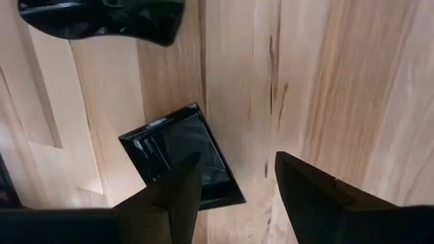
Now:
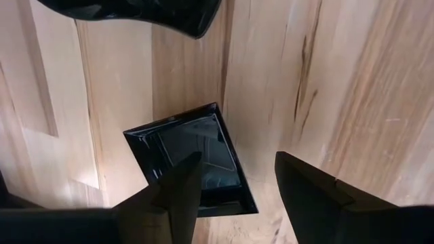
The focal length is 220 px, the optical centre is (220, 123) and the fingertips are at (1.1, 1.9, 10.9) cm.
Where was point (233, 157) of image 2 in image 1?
[218, 153]
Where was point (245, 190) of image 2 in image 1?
[233, 183]
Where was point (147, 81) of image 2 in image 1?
[137, 88]
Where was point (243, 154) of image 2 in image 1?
[228, 150]
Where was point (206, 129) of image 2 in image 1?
[193, 129]
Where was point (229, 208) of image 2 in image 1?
[220, 200]
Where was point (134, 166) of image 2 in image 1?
[133, 169]
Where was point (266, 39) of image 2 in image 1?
[237, 41]
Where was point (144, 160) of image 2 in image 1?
[140, 162]
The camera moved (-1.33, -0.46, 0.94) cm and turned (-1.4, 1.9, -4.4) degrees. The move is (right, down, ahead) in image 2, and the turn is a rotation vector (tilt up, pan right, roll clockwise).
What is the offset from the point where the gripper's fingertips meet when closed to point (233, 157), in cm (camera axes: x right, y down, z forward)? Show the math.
Match in image 1: (218, 153)
Lens distortion: small
With the camera's turn undone = (218, 153) rotated by (1.4, -1.9, 4.4) degrees = (209, 147)
Parallax in x = 209 - 233 = -24 px
Pixels from centre = 209 - 220 = -11 px
Depth = (focal length * move right - pixels from centre * move ahead) / parallax = (220 * (-1.33) - (-11) * 0.94) / (-24) = (-292.6 - (-10.34)) / (-24) = -282.26 / (-24) = 11.8 cm
Right of the camera = (x - centre x) * depth / focal length = (233 - 220) * 11.8 / 220 = 0.7 cm
Down from the camera = (y - centre y) * depth / focal length = (157 - 123) * 11.8 / 220 = 1.8 cm
From the fingertips = (right, down, depth) - fingertips = (0.7, 1.8, 11.8) - (1.1, 1.9, 10.9) = (-0.4, -0.1, 0.9) cm
Between the fingers? maybe
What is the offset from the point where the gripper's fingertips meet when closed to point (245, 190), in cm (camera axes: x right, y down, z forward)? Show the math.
Match in image 1: (233, 183)
Lens distortion: small
With the camera's turn undone = (233, 183) rotated by (1.4, -1.9, 4.4) degrees = (221, 178)
Parallax in x = 221 - 245 = -24 px
Pixels from centre = 221 - 220 = 1 px
Depth = (focal length * move right - pixels from centre * move ahead) / parallax = (220 * (-1.33) - 1 * 0.94) / (-24) = (-292.6 - 0.94) / (-24) = -293.54 / (-24) = 12.2 cm
Right of the camera = (x - centre x) * depth / focal length = (245 - 220) * 12.2 / 220 = 1.4 cm
Down from the camera = (y - centre y) * depth / focal length = (190 - 123) * 12.2 / 220 = 3.7 cm
From the fingertips = (right, down, depth) - fingertips = (1.4, 3.7, 12.2) - (1.1, 1.9, 10.9) = (0.3, 1.8, 1.3) cm
Between the fingers? no
